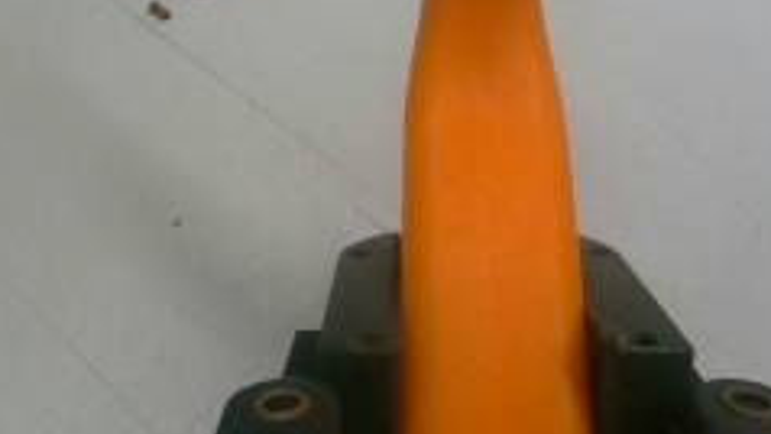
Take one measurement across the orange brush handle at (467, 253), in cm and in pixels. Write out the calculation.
Physical size: about 2.2 cm
Opposite edges: (407, 255), (578, 250)
Apparent size = sqrt((578 - 407)^2 + (255 - 250)^2) = 171 px
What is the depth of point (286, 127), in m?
0.230
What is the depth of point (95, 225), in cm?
20.9
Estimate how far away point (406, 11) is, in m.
0.259
